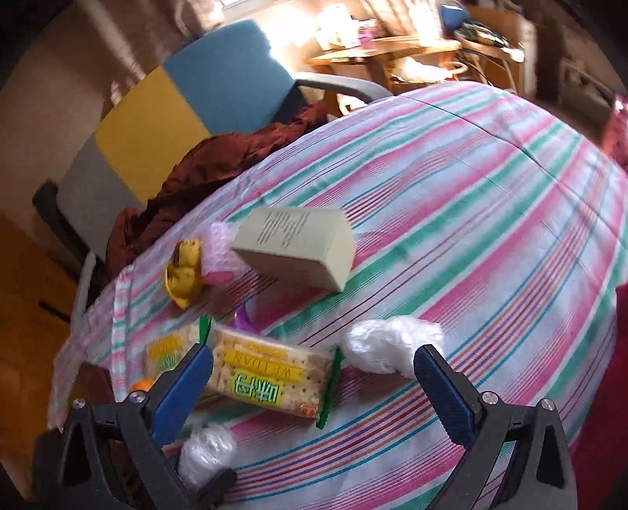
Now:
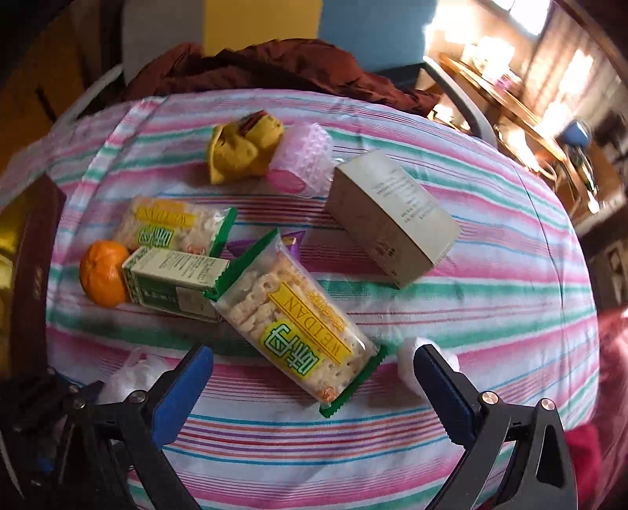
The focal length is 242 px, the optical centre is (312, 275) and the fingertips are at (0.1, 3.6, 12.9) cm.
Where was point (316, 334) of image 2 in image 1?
[266, 369]
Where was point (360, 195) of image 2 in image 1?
[252, 254]
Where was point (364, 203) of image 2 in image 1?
[259, 257]
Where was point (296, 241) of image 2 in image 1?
[238, 314]
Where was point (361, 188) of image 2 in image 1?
[249, 250]
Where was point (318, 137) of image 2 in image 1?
[220, 231]
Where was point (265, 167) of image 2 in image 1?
[202, 277]
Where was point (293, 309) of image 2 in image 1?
[240, 360]
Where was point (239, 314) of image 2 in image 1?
[213, 382]
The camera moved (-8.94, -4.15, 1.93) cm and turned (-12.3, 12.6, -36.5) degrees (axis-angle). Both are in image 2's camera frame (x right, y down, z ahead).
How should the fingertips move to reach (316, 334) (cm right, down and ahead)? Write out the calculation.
Match in image 1: (266, 369)
Lens distortion: small
Without the rotation = (266, 369) rotated by (12.3, -12.6, 36.5) degrees = (180, 258)
Disparity in x = 180 - 316 = -136 px
Pixels from centre = 180 - 312 = -132 px
Depth = (focal length × move right - pixels from centre × move ahead) / disparity = (242 × (-8.94) - (-132) × 1.93) / (-136) = (-2163.48 - (-254.76)) / (-136) = -1908.72 / (-136) = 14.0 cm
Right of the camera = (x - centre x) × depth / focal length = (316 - 312) × 14.0 / 242 = 0.2 cm
Down from the camera = (y - centre y) × depth / focal length = (334 - 275) × 14.0 / 242 = 3.4 cm
From the fingertips = (right, down, depth) - fingertips = (0.2, 3.4, 14.0) - (0.1, 3.6, 12.9) = (0.1, -0.2, 1.1) cm
Would closing now pinch that exact spot? maybe
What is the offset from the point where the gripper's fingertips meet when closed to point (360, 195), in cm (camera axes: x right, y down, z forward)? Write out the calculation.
Match in image 1: (252, 254)
Lens distortion: small
Without the rotation = (252, 254) rotated by (12.3, -12.6, 36.5) degrees = (235, 145)
Disparity in x = 235 - 360 = -125 px
Pixels from centre = 235 - 312 = -77 px
Depth = (focal length × move right - pixels from centre × move ahead) / disparity = (242 × (-8.94) - (-77) × 1.93) / (-125) = (-2163.48 - (-148.61)) / (-125) = -2014.87 / (-125) = 16.1 cm
Right of the camera ≈ 3.4 cm
Down from the camera ≈ -5.6 cm
From the fingertips = (right, down, depth) - fingertips = (3.4, -5.6, 16.1) - (0.1, 3.6, 12.9) = (3.3, -9.2, 3.2) cm
Would closing now pinch that exact spot? no
